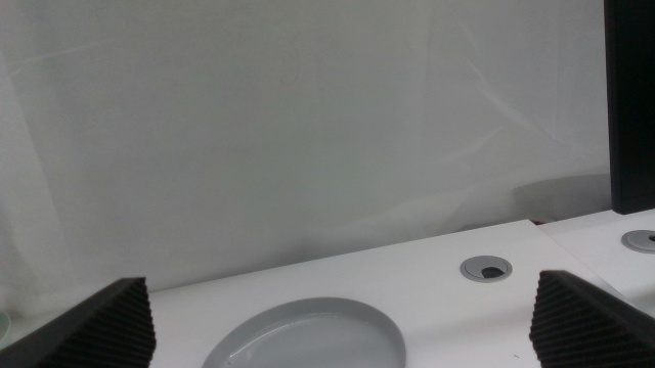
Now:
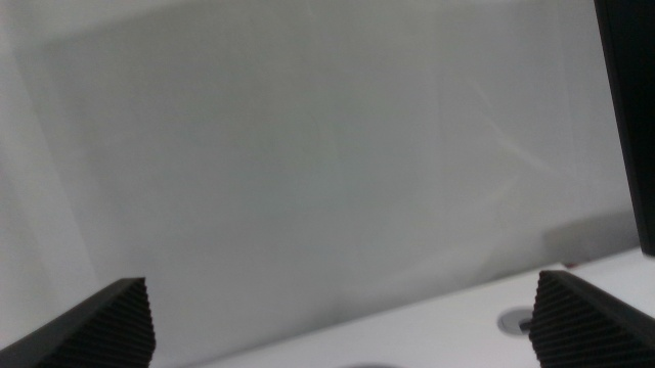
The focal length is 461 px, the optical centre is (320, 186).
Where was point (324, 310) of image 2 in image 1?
[290, 248]
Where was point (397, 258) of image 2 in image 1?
[368, 201]
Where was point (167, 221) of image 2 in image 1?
[129, 141]
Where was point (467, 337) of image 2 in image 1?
[430, 282]
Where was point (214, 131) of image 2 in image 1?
[186, 47]
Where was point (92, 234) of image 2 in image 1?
[47, 148]
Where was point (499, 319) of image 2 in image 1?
[463, 265]
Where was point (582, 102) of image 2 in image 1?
[572, 58]
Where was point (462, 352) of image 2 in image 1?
[424, 294]
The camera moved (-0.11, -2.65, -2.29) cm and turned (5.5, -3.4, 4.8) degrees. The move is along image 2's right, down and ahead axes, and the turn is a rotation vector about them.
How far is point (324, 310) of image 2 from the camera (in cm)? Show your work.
In image 1: (290, 248)
Lens distortion: small
Without the rotation = (290, 248) rotated by (-5.5, 3.4, -4.8) degrees = (324, 295)
Parallax in y = 295 - 310 = -15 px
Pixels from centre = 295 - 186 = 109 px
Depth = (focal length * move down - pixels from centre * move ahead) / parallax = (461 * (-2.65) - 109 * (-2.29)) / (-15) = (-1221.65 - (-249.61)) / (-15) = -972.04 / (-15) = 64.8 cm
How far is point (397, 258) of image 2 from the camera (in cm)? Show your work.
In image 1: (368, 201)
Lens distortion: small
Without the rotation = (368, 201) rotated by (-5.5, 3.4, -4.8) degrees = (399, 241)
Parallax in y = 241 - 258 = -17 px
Pixels from centre = 241 - 186 = 55 px
Depth = (focal length * move down - pixels from centre * move ahead) / parallax = (461 * (-2.65) - 55 * (-2.29)) / (-17) = (-1221.65 - (-125.95)) / (-17) = -1095.7 / (-17) = 64.5 cm
